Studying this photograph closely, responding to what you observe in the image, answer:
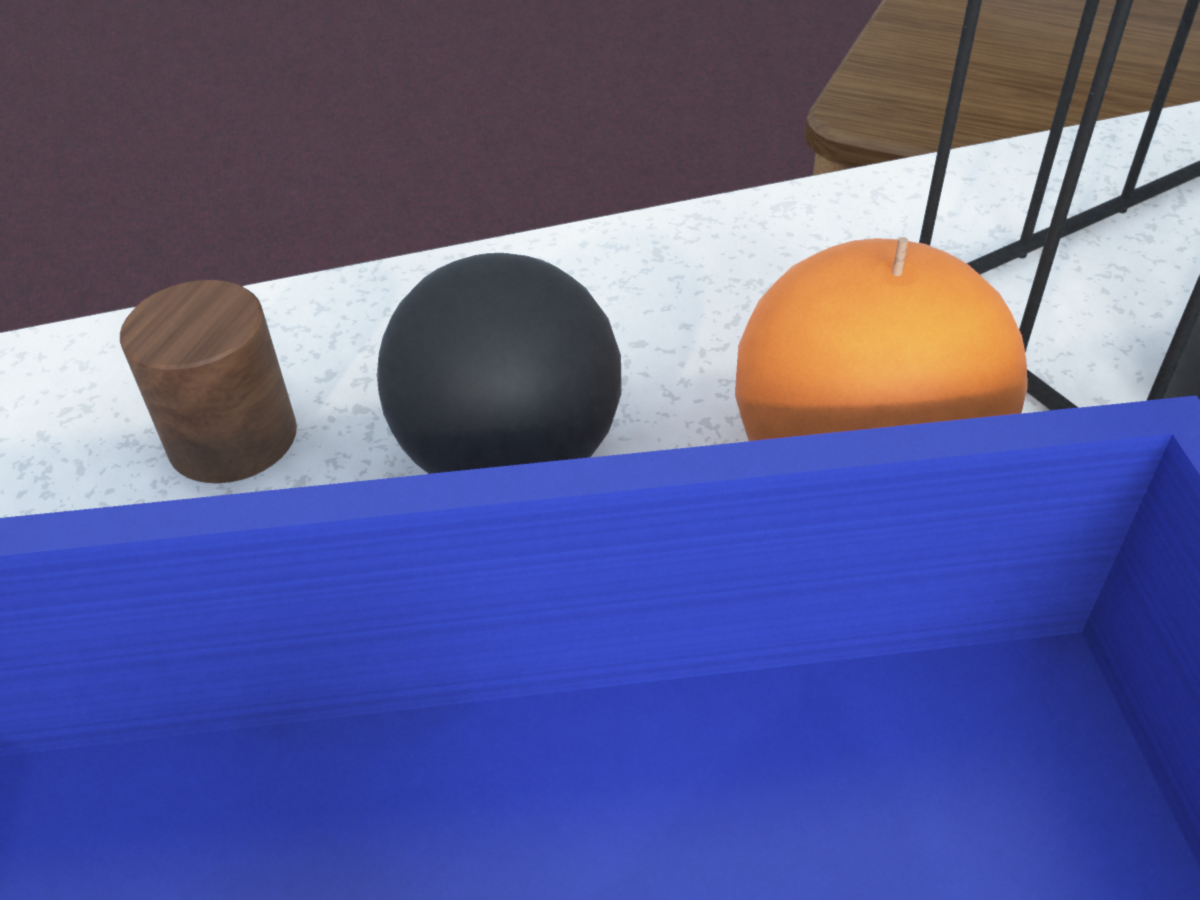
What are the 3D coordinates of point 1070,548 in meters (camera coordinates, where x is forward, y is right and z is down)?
(0.271, 0.111, 0.023)

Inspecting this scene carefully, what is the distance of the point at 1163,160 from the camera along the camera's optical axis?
0.458 m

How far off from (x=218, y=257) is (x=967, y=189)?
4.611ft

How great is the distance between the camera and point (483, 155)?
6.015 feet

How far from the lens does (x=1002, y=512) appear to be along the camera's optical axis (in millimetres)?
259

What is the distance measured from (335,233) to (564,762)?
59.79 inches

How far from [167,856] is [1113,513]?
9.03 inches

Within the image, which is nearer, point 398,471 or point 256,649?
point 256,649

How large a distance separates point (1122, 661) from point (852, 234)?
20.3 cm

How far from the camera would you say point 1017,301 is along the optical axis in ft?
1.307

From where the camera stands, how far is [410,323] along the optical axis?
30.3 cm

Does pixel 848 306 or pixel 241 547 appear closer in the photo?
pixel 241 547

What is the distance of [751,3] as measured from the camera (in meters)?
2.191

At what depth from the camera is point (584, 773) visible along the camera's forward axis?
10.76 inches

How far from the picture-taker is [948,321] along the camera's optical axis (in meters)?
0.285

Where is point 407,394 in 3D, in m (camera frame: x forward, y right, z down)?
(0.301, -0.050, -0.015)

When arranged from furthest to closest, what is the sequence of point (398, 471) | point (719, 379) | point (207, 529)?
point (719, 379) → point (398, 471) → point (207, 529)

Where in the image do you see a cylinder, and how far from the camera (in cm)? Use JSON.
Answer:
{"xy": [210, 380], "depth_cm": 32.0}
